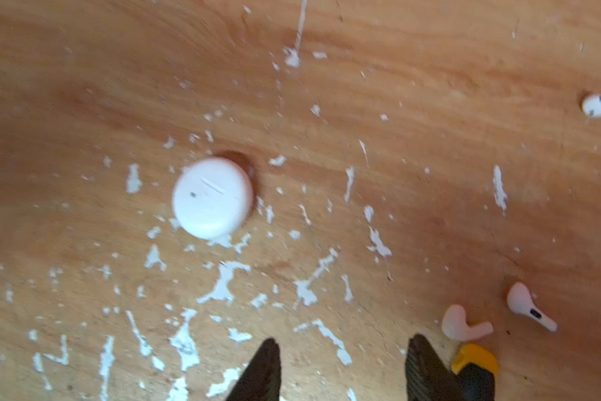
Which of the round white puck at pixel column 212, row 197 and the small white earbud at pixel column 599, row 106 is closer to the fingertips of the robot arm? Answer: The round white puck
